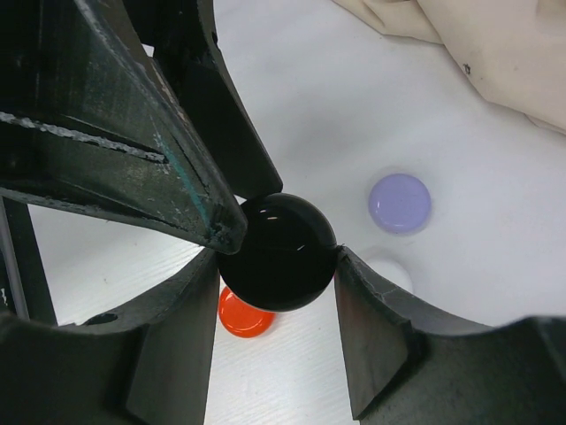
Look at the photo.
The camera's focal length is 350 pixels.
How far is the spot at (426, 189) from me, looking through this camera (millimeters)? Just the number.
274
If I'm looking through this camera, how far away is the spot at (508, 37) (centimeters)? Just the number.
25.9
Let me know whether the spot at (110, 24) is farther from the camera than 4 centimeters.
yes
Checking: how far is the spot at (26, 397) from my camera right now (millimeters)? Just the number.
39
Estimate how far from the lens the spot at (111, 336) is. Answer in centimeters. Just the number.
5.2
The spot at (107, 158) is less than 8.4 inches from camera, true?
yes
